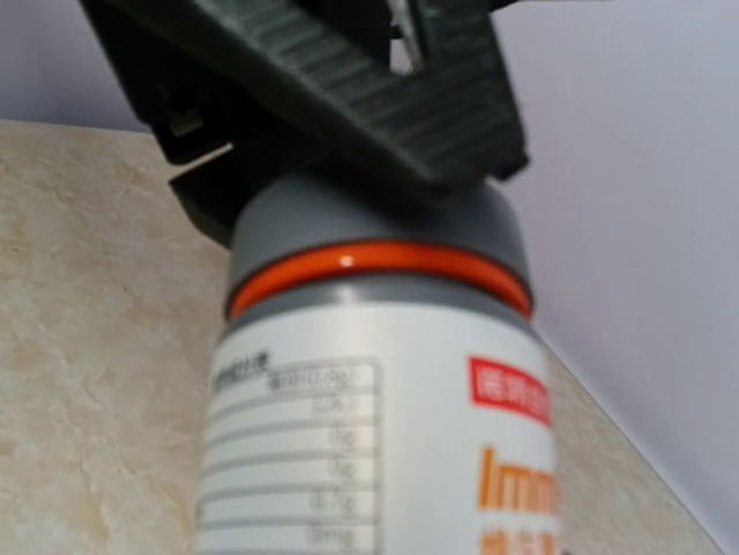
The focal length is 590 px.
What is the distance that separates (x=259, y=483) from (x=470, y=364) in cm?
2.8

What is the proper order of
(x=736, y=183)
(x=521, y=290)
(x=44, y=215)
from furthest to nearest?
(x=736, y=183) → (x=44, y=215) → (x=521, y=290)

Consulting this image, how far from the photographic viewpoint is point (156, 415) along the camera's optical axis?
1.211 feet

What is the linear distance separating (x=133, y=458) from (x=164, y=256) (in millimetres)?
207

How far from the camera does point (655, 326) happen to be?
602 millimetres

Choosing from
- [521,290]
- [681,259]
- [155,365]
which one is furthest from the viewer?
[681,259]

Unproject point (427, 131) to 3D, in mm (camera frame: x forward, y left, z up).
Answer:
(66, -7, 17)

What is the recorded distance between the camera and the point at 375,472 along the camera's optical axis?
5.9 centimetres

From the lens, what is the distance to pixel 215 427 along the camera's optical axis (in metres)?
0.074

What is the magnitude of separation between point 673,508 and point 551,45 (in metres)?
0.554

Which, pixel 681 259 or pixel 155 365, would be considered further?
pixel 681 259

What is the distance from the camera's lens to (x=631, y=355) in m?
0.624

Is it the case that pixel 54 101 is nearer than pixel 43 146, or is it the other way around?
pixel 43 146

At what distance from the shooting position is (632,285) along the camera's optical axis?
0.623m

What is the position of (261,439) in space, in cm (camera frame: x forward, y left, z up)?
(6.5, 1.2, -1.8)

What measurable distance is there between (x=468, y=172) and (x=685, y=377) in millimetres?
618

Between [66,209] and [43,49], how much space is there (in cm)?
21.8

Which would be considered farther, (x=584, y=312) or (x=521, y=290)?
(x=584, y=312)

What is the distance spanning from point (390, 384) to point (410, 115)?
3.1 cm

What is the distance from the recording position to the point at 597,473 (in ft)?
1.720

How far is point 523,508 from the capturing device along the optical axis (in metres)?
0.063

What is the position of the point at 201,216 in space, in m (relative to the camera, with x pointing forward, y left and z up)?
(0.145, 0.041, 0.015)

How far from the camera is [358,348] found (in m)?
0.066
